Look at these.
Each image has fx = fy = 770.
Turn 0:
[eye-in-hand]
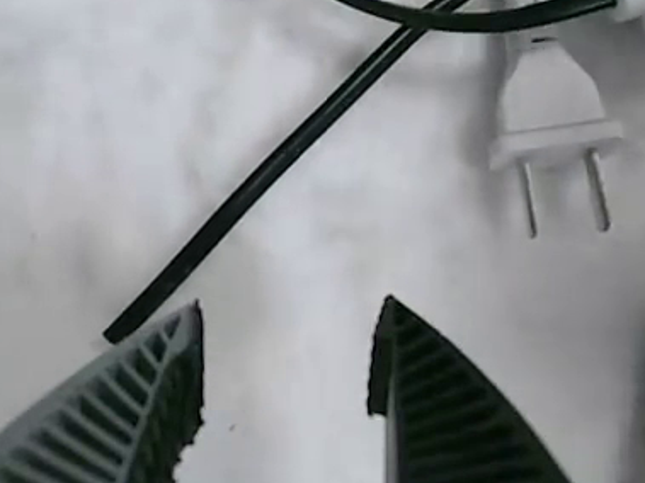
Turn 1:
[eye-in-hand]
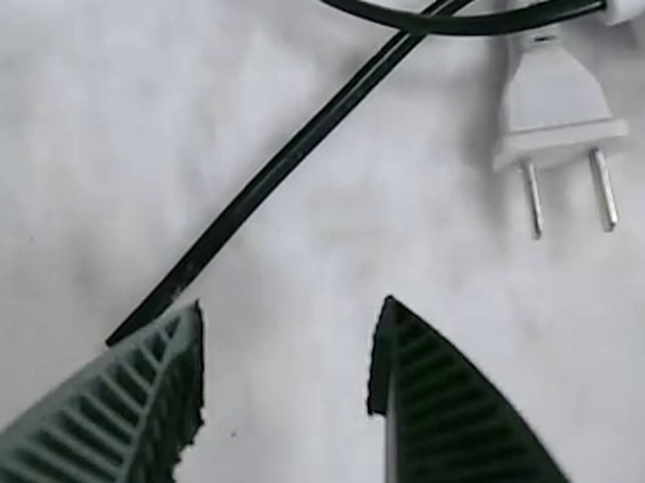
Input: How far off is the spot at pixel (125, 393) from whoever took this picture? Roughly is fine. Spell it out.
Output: one hundred two millimetres
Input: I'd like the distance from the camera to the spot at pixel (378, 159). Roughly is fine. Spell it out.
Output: one hundred forty-three millimetres
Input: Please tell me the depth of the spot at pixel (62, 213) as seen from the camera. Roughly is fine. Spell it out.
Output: one hundred forty-four millimetres
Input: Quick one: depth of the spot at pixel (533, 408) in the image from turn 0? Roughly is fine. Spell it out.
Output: one hundred forty-five millimetres
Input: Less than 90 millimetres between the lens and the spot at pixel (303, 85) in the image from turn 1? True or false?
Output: false
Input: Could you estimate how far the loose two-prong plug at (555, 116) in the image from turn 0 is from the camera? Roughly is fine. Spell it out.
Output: one hundred thirty-six millimetres
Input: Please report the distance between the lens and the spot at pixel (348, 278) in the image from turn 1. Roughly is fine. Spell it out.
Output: one hundred forty-three millimetres
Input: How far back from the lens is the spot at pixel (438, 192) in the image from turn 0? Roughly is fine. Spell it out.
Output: one hundred forty-four millimetres
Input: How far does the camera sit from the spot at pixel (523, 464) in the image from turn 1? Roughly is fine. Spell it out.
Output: eighty-nine millimetres
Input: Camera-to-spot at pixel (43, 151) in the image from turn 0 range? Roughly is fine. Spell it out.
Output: one hundred forty-four millimetres
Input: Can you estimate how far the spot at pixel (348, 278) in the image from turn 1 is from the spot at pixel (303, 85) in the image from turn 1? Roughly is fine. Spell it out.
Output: thirty-six millimetres
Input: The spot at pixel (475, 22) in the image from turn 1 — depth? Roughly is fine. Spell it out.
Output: one hundred thirty-two millimetres
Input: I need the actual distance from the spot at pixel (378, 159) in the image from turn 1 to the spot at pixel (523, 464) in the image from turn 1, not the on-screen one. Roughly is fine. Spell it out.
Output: sixty-eight millimetres
